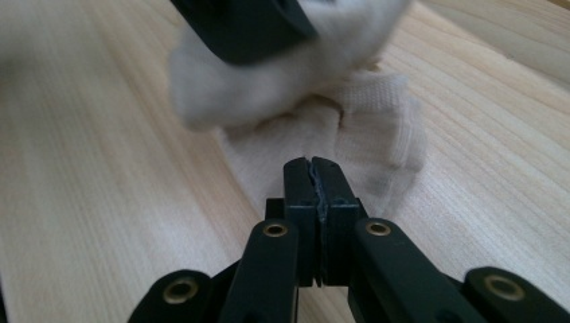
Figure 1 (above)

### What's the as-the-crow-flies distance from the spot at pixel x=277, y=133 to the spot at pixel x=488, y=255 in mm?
around 87 mm

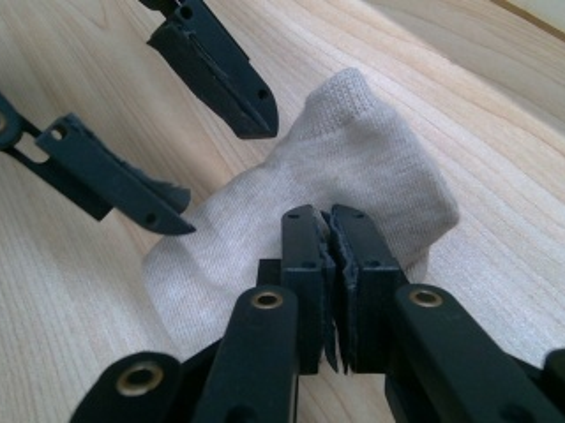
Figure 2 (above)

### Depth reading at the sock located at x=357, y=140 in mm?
around 88 mm

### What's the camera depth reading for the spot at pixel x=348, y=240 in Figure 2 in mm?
around 74 mm

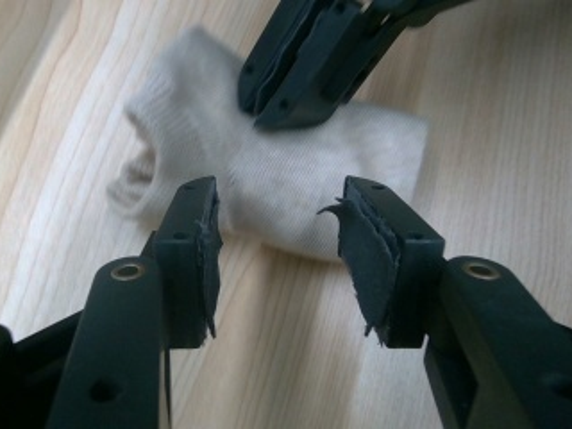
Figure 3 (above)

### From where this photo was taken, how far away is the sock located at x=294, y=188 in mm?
around 113 mm

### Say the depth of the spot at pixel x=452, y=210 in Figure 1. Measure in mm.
around 107 mm

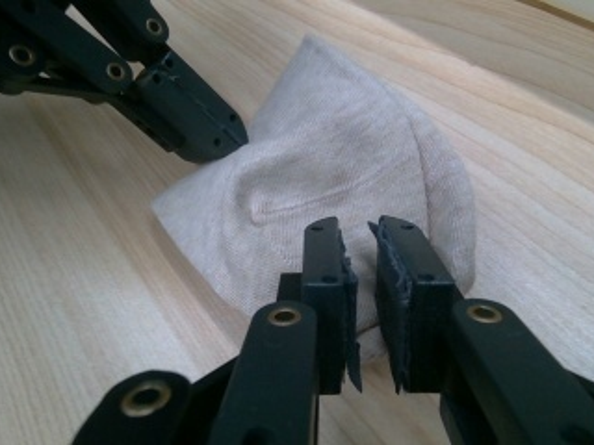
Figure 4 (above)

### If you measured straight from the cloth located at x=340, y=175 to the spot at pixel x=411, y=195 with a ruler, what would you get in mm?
around 20 mm

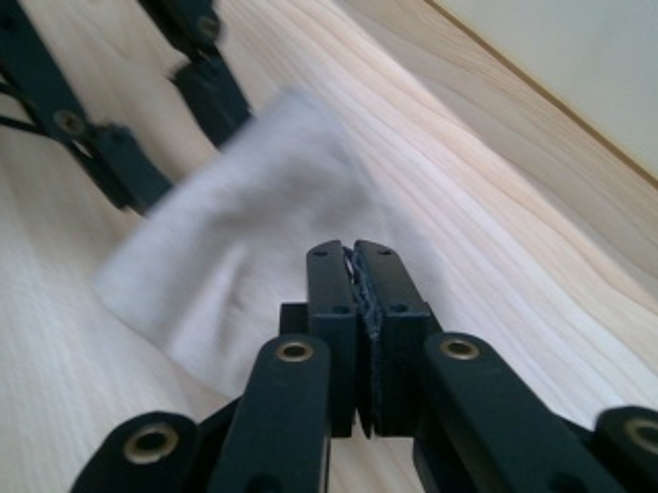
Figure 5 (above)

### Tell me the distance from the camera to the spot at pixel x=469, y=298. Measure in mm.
around 159 mm

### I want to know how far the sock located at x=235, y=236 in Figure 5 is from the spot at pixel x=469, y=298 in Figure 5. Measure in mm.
around 87 mm

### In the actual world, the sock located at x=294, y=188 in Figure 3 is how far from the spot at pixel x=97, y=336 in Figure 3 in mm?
around 70 mm

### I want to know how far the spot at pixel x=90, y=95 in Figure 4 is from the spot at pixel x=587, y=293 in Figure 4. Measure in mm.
around 157 mm

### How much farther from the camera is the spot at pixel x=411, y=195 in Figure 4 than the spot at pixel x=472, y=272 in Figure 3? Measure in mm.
31 mm

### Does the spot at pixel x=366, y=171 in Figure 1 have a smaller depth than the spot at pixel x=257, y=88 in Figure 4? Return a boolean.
true

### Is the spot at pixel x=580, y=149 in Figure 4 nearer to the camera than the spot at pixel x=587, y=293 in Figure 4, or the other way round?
the spot at pixel x=587, y=293 in Figure 4

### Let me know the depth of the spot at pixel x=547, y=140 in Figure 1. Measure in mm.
around 114 mm

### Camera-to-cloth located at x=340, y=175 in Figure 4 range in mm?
around 113 mm

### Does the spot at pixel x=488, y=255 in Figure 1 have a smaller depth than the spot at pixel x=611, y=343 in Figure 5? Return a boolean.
true

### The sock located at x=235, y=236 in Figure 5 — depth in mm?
around 118 mm

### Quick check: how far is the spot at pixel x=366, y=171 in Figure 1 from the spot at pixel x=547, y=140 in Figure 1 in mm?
around 76 mm

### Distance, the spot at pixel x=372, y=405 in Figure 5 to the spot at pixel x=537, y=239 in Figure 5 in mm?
around 127 mm

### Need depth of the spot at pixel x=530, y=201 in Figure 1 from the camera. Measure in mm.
around 106 mm

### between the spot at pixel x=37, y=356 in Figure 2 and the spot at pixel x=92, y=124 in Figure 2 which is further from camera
the spot at pixel x=92, y=124 in Figure 2

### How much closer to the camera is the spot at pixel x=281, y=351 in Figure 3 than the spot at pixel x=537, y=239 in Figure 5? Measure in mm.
47 mm

